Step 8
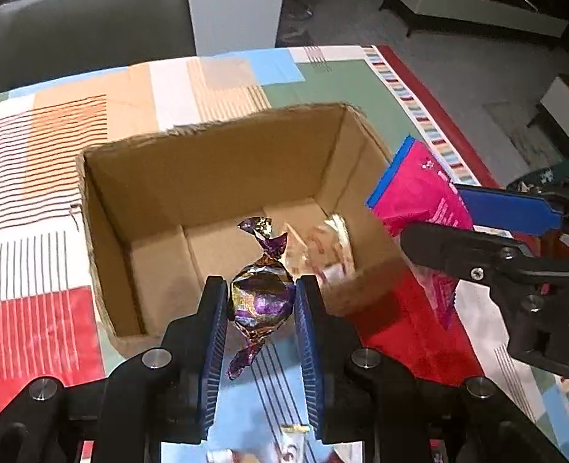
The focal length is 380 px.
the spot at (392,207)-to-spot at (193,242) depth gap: 0.236 m
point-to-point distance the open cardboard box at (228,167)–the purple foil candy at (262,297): 0.229 m
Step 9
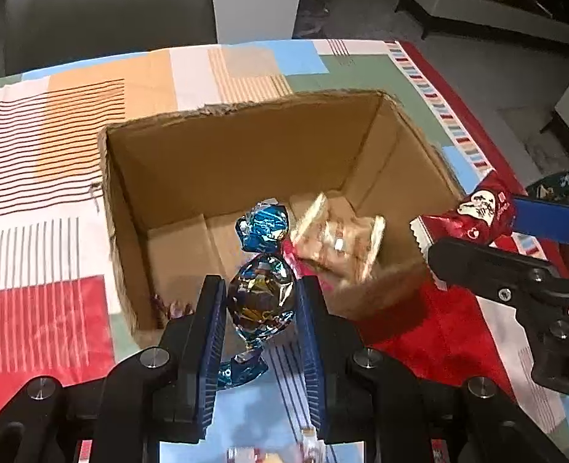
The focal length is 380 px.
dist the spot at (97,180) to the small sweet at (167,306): 0.170 m
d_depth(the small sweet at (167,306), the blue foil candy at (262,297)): 0.206 m
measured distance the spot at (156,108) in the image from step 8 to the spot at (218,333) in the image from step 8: 0.462 m
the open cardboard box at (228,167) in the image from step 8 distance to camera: 0.328 m
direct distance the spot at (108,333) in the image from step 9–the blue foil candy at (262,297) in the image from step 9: 0.255 m
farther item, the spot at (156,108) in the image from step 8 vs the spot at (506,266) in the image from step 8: the spot at (156,108) in the image from step 8
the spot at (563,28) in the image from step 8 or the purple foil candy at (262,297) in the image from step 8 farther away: the spot at (563,28) in the image from step 8
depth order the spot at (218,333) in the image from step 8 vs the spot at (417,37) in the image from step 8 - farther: the spot at (417,37) in the image from step 8
